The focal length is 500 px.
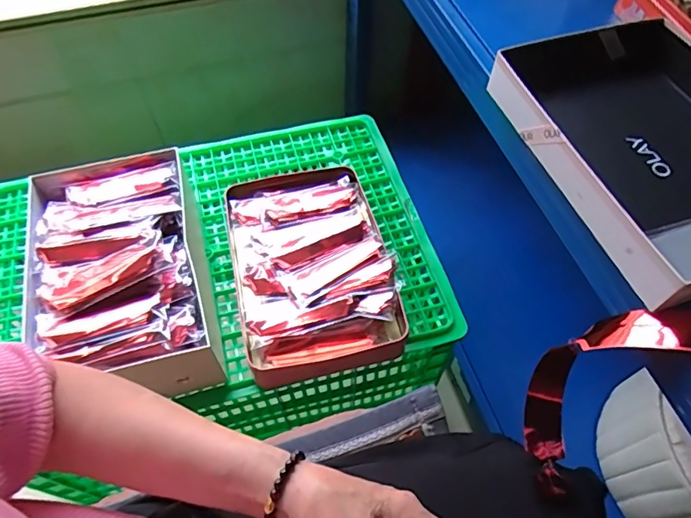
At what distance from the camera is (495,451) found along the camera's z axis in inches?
19.01

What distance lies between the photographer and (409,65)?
115.1 centimetres

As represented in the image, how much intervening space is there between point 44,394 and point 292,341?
0.325 meters

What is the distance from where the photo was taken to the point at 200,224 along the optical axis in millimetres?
778

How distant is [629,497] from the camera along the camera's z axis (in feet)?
2.514

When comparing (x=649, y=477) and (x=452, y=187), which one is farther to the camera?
(x=452, y=187)

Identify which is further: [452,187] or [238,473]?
[452,187]

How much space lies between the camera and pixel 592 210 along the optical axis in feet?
1.481

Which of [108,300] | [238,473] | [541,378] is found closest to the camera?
[238,473]

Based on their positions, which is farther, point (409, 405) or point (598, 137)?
point (598, 137)

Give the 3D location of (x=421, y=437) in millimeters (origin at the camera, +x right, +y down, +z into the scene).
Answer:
(79, 185, 513)

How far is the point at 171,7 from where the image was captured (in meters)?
0.978

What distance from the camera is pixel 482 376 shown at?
912 mm

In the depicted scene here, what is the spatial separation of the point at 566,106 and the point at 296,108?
99.2 cm

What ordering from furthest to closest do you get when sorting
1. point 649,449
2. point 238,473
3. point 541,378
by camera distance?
point 649,449 > point 541,378 > point 238,473

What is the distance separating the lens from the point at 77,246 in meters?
0.620

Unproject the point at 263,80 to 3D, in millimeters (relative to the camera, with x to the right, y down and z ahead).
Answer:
(-216, -467, 1298)

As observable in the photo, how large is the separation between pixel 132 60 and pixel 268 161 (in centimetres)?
47.8

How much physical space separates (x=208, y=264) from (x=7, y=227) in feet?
1.091

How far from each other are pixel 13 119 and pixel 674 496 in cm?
144.0

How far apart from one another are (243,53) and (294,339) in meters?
0.831

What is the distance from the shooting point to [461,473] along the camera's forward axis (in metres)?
0.460

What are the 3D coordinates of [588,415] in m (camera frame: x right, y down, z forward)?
(0.423, 0.272, 0.863)
